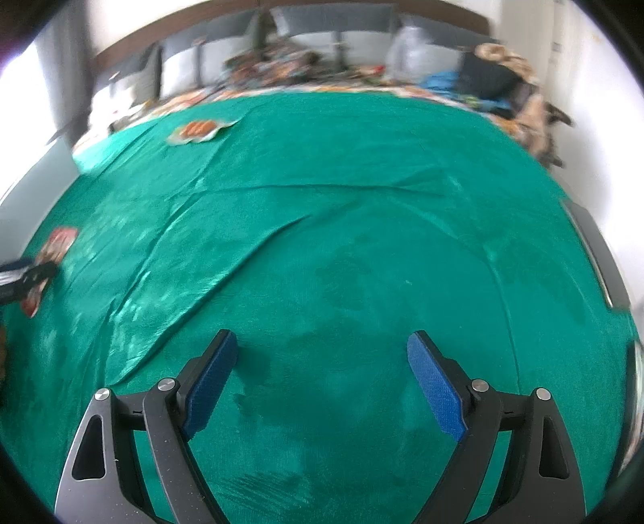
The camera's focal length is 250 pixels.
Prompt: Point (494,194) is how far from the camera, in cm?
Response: 19.3 cm.

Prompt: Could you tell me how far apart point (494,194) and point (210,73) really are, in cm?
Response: Around 124.5 cm.

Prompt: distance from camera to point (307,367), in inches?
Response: Roughly 4.3 in.

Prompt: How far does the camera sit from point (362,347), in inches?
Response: About 4.5 in from the camera.

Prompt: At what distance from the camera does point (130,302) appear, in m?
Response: Somewhere near 0.128 m.

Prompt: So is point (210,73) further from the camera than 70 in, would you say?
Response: no

